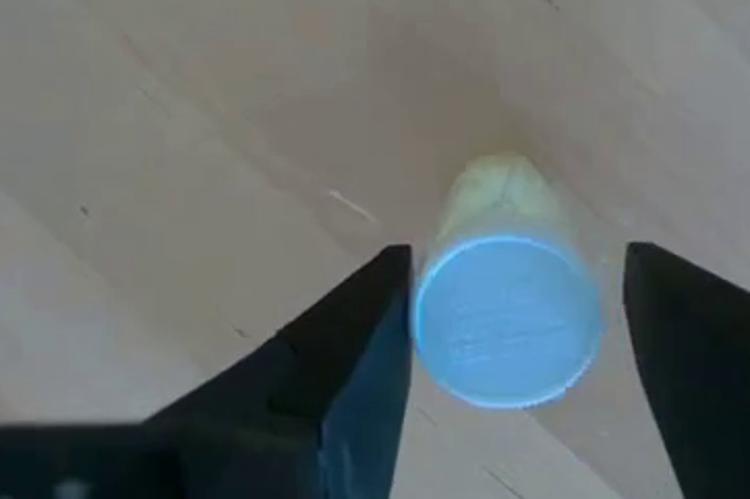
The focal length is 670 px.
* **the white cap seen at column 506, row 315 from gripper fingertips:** 2 cm
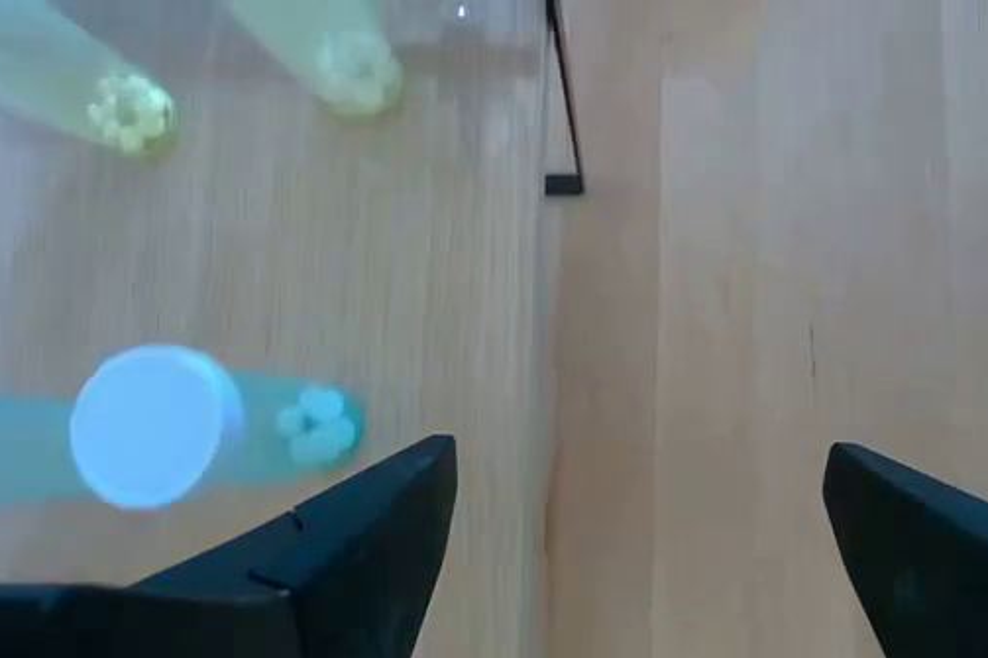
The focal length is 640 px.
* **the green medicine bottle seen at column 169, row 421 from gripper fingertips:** 8 cm
